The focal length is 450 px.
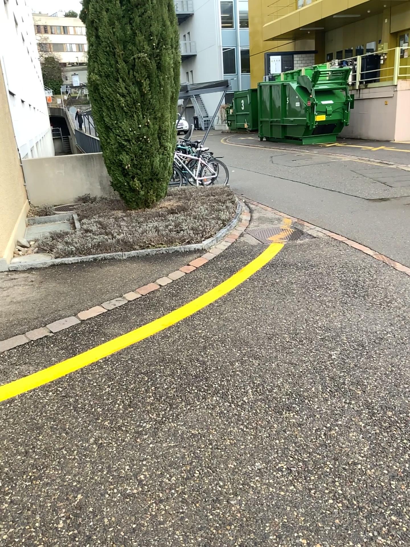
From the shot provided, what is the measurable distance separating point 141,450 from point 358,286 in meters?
2.63

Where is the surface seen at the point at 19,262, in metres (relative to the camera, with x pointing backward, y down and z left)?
(-4.73, -0.05, 1.93)

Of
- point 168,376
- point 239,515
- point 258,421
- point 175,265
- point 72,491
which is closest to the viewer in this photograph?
point 239,515

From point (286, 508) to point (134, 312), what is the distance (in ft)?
6.99

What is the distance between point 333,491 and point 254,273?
262 centimetres

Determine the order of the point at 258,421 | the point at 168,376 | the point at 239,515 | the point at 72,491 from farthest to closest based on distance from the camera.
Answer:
1. the point at 168,376
2. the point at 258,421
3. the point at 72,491
4. the point at 239,515

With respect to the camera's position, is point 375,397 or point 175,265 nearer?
point 375,397

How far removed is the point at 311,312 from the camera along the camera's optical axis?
3.56 m

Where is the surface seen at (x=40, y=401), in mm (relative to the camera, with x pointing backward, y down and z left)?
(-2541, 751, 915)

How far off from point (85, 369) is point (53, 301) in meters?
1.18

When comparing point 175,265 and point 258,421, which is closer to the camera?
point 258,421

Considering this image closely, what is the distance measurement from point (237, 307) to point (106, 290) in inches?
47.3

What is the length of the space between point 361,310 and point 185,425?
1.89 m

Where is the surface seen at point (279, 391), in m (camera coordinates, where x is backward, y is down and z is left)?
(-2.58, 0.70, -0.43)

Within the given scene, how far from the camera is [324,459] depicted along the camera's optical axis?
2062 mm

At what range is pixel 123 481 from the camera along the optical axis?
6.49ft

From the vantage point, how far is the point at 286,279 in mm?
4215

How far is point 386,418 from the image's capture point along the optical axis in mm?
2305

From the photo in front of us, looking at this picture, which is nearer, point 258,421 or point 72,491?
point 72,491

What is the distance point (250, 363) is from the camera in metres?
2.88

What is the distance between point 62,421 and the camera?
2.37 metres

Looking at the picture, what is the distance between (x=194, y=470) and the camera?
2.03 m

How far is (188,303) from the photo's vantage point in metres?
3.77
